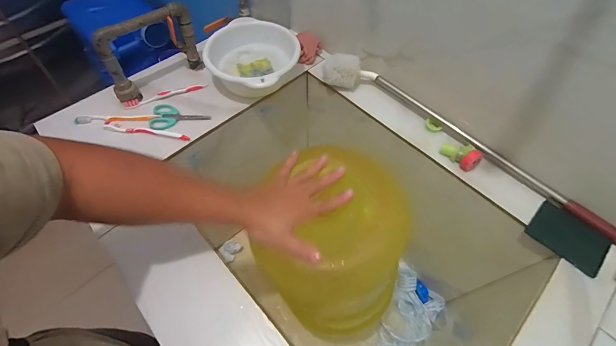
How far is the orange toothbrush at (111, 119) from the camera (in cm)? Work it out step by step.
Edges: (74, 120), (160, 116)
Physical span parallel to the image plane ≈ 17.8 cm
Span in the image = √((160 - 74)² + (120 - 116)²) = 86 px
Focal length ≈ 320 px
Depth = focal length · physical span / span in the image = 320 · 17.8 / 86 = 66.2 cm
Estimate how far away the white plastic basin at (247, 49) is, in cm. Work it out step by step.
Edges: (201, 54), (300, 54)
Physical span parallel to the image plane ≈ 21.9 cm
Span in the image = 300 - 201 = 99 px
Depth = focal length · physical span / span in the image = 320 · 21.9 / 99 = 70.8 cm
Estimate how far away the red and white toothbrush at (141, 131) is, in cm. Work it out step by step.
Edges: (103, 126), (189, 137)
Physical span parallel to the image plane ≈ 17.6 cm
Span in the image = √((189 - 103)² + (137 - 126)²) = 87 px
Depth = focal length · physical span / span in the image = 320 · 17.6 / 87 = 64.7 cm
